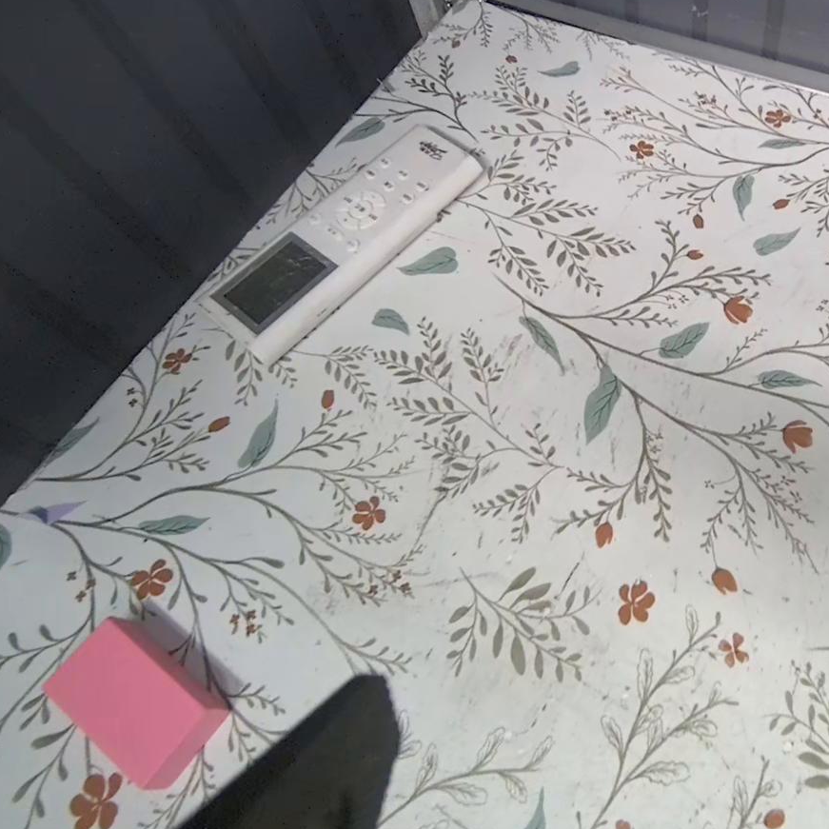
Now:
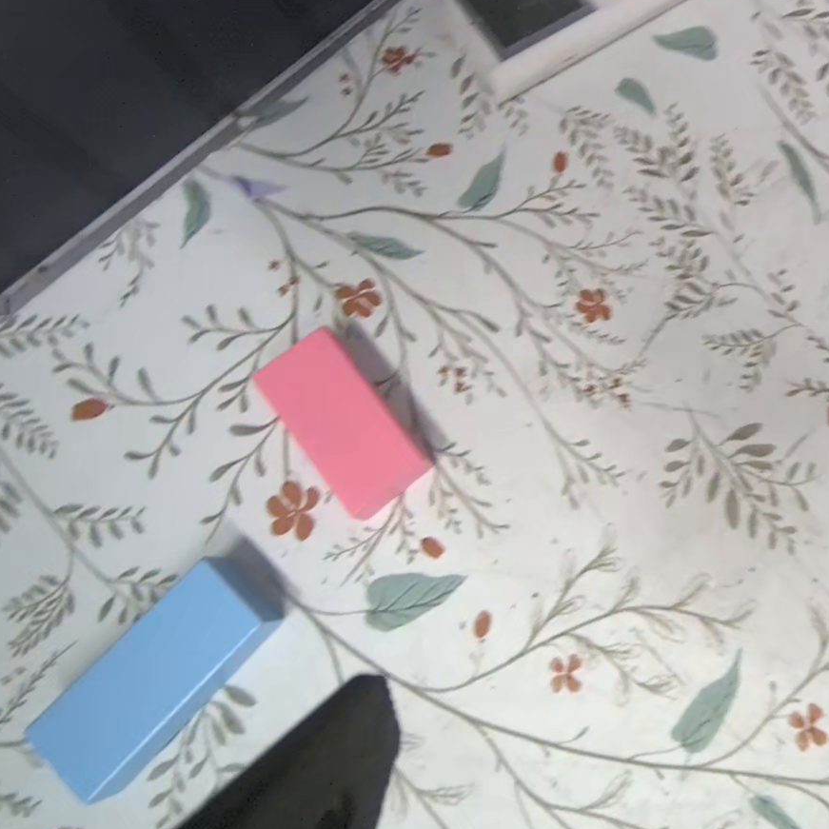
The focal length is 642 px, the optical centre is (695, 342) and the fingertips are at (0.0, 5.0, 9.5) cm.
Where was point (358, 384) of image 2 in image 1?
[146, 660]
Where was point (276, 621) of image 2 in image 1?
out of view
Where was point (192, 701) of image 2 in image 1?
out of view
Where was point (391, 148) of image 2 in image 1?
[175, 437]
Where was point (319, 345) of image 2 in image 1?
[107, 636]
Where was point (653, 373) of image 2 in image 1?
[430, 555]
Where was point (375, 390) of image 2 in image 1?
[167, 660]
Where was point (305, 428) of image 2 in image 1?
[95, 720]
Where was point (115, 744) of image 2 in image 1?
out of view
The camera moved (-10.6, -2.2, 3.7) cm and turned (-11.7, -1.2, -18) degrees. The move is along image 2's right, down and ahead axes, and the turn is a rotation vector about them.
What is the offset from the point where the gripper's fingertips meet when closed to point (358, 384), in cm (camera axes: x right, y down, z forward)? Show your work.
In image 1: (146, 660)
Lens distortion: small
Without the rotation = (146, 660) rotated by (11.7, 1.2, 18) degrees = (148, 342)
Parallax in x = 148 − 358 = -210 px
Pixels from centre = 148 − 695 = -547 px
Depth = (focal length × move right − pixels from centre × move ahead) / parallax = (642 × (-10.6) − (-547) × 3.7) / (-210) = (-6805.2 − (-2023.9)) / (-210) = -4781.3 / (-210) = 22.8 cm
Right of the camera = (x − centre x) × depth / focal length = (358 − 695) × 22.8 / 642 = -12.0 cm
Down from the camera = (y − centre y) × depth / focal length = (384 − 342) × 22.8 / 642 = 1.5 cm
Offset = (right, down, depth) − fingertips = (-12.0, 1.5, 22.8) − (0.0, 5.0, 9.5) = (-12.0, -3.5, 13.3) cm
Between the fingers? no
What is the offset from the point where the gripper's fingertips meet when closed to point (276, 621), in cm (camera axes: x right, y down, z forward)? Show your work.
In image 1: out of view, so can't triangulate
Depth by eye ≈ 21.1 cm
Right of the camera ≈ -13.8 cm
Down from the camera ≈ 8.6 cm
Offset = (right, down, depth) − fingertips = (-13.8, 8.6, 21.1) − (0.0, 5.0, 9.5) = (-13.8, 3.6, 11.6) cm
Between the fingers? no
